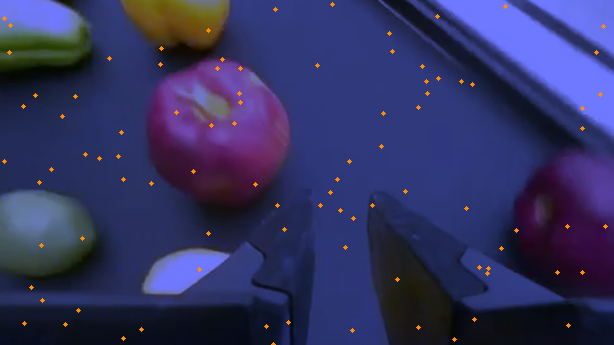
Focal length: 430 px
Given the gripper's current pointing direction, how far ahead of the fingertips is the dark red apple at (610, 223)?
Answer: About 3.1 in.
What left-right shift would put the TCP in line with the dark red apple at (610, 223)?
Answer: Right by 5.3 in.
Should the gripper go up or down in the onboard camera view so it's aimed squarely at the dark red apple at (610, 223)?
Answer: Down.
